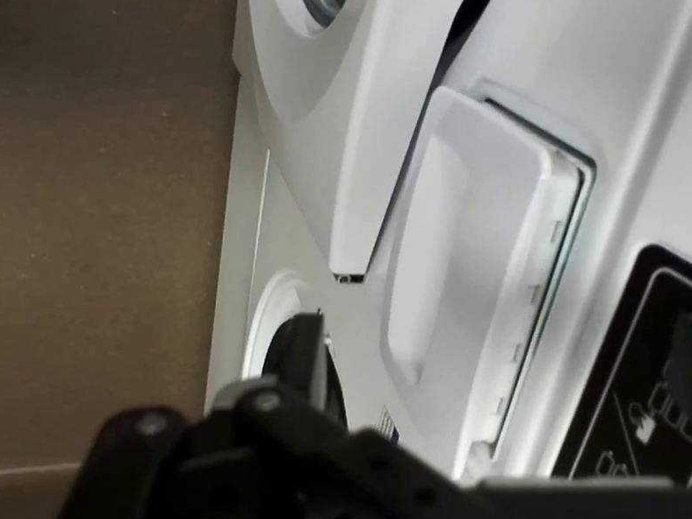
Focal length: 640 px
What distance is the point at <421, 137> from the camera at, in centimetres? 31.7
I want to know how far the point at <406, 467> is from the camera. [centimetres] 9.0
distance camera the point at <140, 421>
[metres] 0.107
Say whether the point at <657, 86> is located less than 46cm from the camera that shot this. Yes.
